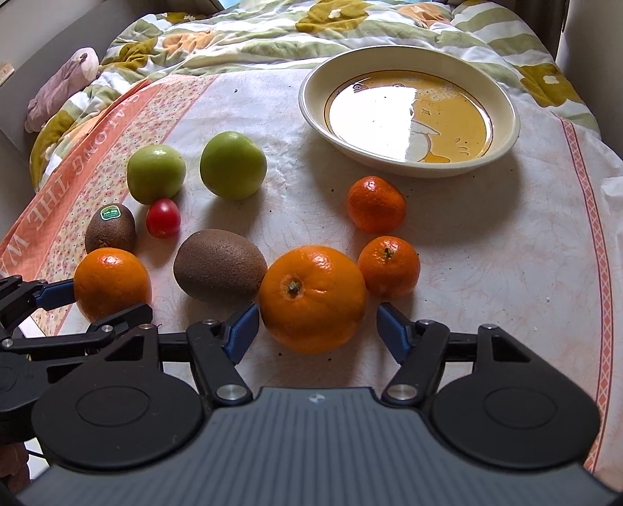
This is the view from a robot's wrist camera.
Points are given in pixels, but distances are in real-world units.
- point (377, 215) / point (429, 62) distance: 22.3 cm
- point (511, 38) depth value: 60.0 cm
- extra camera distance point (429, 62) compared to point (405, 261): 11.0 cm
- viewer distance to point (533, 81): 53.9 cm
- depth at point (377, 215): 17.6 cm
- point (410, 176) depth value: 19.8 cm
- point (557, 278) camera range: 15.6 cm
